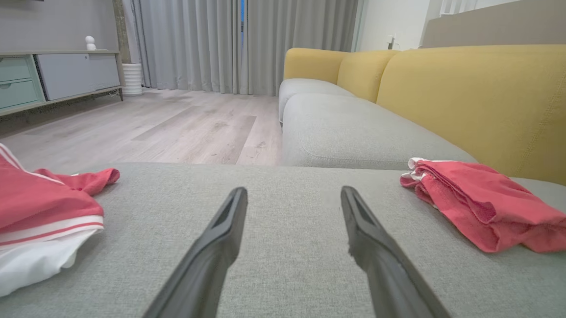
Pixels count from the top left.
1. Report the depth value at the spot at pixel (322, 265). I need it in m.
~0.222 m.
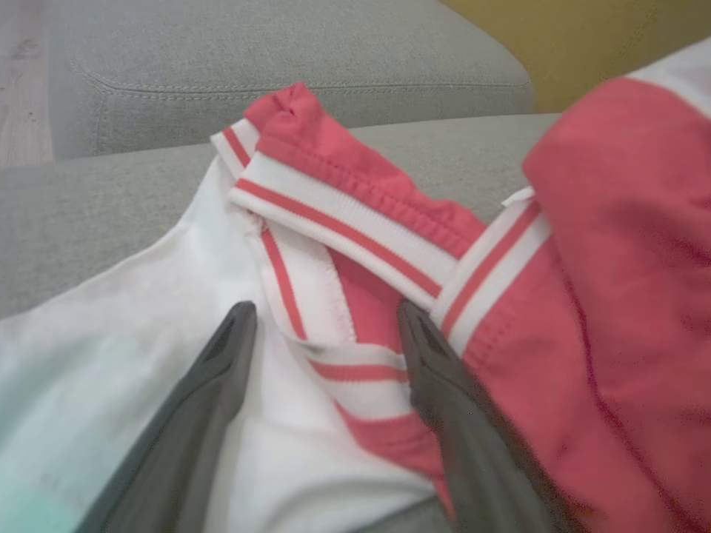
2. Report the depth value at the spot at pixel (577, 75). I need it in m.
~0.500 m.
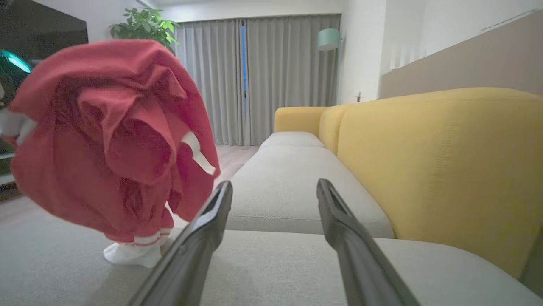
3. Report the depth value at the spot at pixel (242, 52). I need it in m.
~3.381 m.
